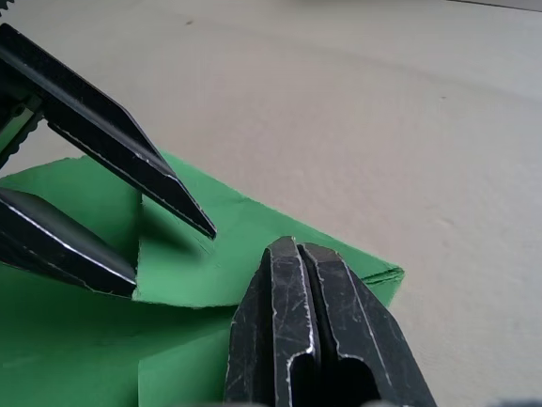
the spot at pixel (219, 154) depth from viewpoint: 5.3 in.
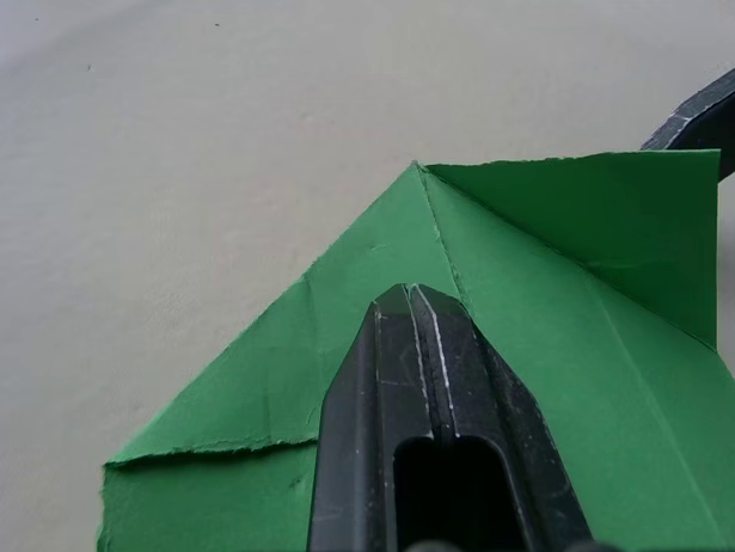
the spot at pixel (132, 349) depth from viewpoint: 3.3 in.
